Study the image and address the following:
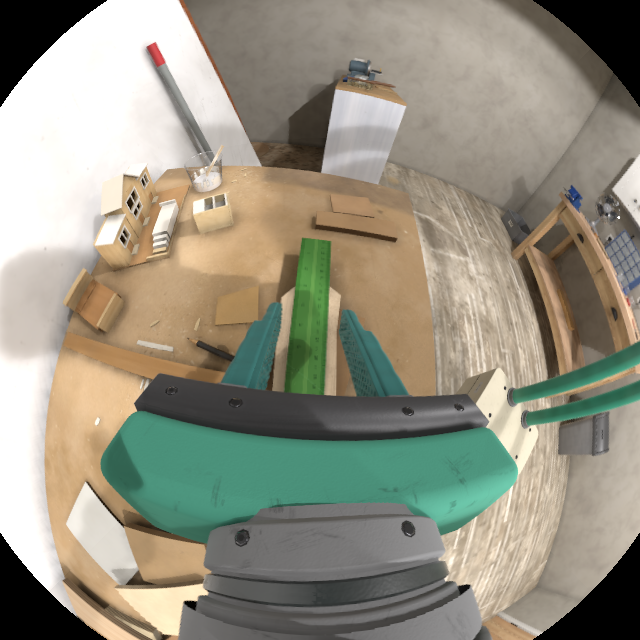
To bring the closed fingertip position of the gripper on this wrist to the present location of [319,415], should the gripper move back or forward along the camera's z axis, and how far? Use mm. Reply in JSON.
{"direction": "back", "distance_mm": 140}

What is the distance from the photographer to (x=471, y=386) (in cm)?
77.3

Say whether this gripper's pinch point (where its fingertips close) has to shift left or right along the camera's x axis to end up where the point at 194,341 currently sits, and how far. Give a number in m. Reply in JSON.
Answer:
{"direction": "left", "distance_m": 0.145}

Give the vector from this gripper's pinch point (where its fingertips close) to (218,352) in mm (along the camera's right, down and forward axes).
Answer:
(-111, 40, 44)

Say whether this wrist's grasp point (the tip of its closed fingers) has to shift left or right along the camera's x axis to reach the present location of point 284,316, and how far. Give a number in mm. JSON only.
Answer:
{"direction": "left", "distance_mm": 32}

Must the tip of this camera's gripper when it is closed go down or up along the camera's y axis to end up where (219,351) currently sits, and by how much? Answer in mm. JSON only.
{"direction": "down", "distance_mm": 38}

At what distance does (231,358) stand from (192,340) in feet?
0.190

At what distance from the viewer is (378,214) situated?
0.396m

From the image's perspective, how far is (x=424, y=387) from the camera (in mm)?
273

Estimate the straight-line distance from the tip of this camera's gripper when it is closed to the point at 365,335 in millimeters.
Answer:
66

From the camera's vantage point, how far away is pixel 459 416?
0.231 ft

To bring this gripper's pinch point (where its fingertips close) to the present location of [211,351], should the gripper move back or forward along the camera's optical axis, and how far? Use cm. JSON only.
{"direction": "forward", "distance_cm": 4.4}

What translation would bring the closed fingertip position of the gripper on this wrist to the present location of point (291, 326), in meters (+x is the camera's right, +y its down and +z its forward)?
(-0.023, 0.008, 0.042)

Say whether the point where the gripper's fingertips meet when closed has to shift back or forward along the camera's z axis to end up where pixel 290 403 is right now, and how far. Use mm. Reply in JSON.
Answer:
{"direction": "back", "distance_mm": 136}

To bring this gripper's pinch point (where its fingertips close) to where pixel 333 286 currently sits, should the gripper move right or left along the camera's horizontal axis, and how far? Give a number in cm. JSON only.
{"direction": "right", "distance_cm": 2.6}

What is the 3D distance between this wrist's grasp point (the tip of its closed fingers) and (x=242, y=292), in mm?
131

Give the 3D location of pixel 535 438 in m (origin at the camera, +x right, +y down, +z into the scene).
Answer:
(0.932, 0.513, 0.593)

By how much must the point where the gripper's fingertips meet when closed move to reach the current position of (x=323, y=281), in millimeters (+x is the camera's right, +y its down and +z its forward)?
(12, -45, 70)
